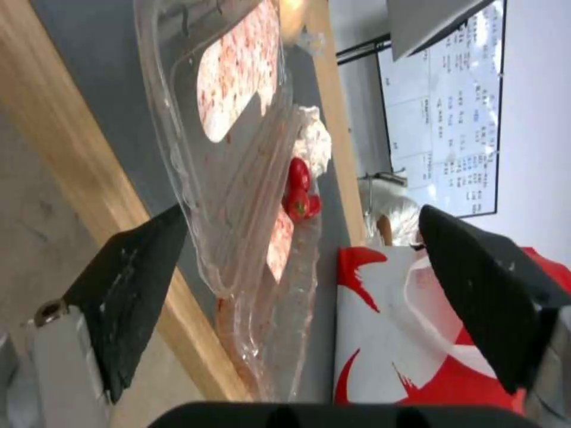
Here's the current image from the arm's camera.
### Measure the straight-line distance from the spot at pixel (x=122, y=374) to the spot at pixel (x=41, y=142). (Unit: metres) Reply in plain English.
0.09 m or so.

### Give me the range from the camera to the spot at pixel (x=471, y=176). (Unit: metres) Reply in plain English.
Approximately 2.84 m.

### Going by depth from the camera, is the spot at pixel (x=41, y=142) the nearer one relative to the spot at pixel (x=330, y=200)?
yep

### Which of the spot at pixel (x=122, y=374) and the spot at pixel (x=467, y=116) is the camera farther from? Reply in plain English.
The spot at pixel (x=467, y=116) sits farther back.

